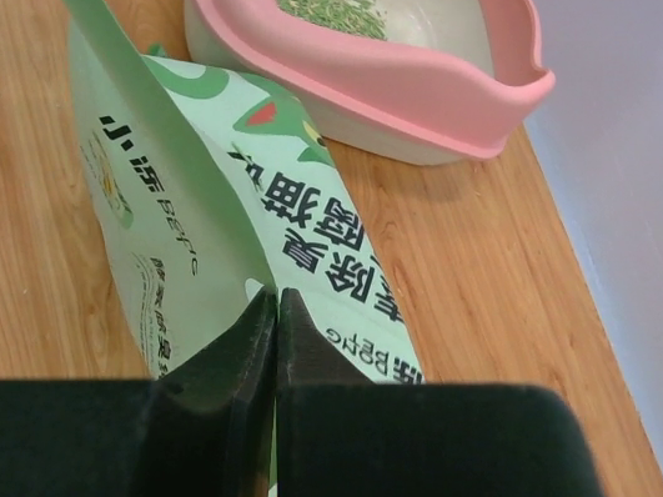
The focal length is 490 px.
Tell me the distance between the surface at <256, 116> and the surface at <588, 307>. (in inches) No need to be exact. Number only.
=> 23
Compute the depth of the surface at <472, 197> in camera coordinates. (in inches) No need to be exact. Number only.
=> 23
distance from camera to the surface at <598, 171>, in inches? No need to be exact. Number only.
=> 27
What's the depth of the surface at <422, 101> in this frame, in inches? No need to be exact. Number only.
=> 16
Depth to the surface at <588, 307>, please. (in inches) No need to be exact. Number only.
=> 27
